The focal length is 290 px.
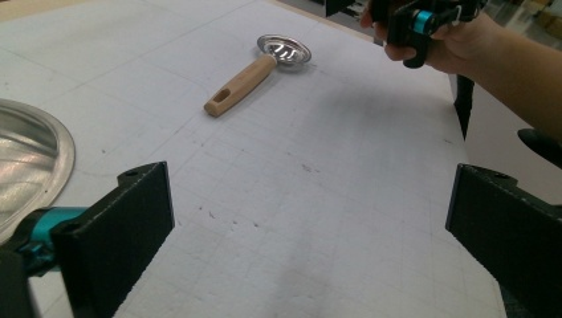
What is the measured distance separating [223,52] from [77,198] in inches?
9.65

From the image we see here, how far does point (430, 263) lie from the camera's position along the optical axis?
0.21m

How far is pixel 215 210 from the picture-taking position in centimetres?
19.9

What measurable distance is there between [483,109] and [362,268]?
7.368ft

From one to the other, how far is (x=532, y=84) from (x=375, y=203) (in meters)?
0.25

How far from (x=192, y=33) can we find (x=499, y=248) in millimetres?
396

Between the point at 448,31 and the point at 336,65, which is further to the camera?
the point at 336,65

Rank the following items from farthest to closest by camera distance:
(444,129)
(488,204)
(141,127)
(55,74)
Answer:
(444,129), (55,74), (141,127), (488,204)

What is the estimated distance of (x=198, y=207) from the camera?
0.649ft

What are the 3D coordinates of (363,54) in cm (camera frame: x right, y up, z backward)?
(13.9, 17.0, -47.2)

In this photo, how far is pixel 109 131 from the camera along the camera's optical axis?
226 millimetres

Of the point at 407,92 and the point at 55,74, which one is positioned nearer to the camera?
the point at 55,74

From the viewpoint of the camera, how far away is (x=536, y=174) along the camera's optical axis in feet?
4.92

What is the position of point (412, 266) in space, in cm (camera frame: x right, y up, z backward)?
(9.5, -7.8, -20.3)

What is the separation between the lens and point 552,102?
0.32m

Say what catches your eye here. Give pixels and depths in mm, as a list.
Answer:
- wooden-handled strainer spoon [256, 72]: 309 mm

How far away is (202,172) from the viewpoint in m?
0.22

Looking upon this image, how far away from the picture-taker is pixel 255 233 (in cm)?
19.3
